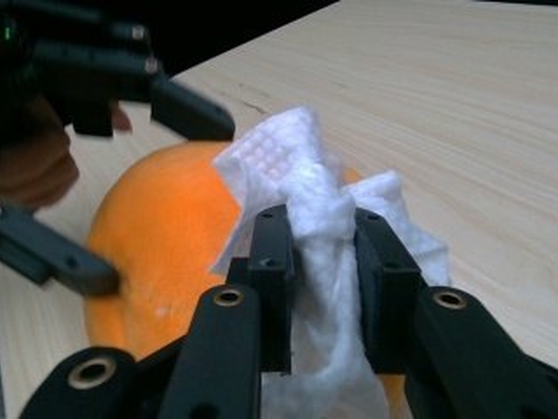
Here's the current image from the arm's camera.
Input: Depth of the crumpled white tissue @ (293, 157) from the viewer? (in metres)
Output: It's 0.121 metres away.
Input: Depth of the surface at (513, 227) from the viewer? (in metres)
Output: It's 0.210 metres away.
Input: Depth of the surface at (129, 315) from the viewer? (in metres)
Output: It's 0.106 metres away.
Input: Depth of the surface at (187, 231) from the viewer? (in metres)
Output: It's 0.114 metres away.
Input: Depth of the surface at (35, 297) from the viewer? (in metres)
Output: It's 0.247 metres away.
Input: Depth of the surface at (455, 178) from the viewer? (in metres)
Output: It's 0.249 metres away.
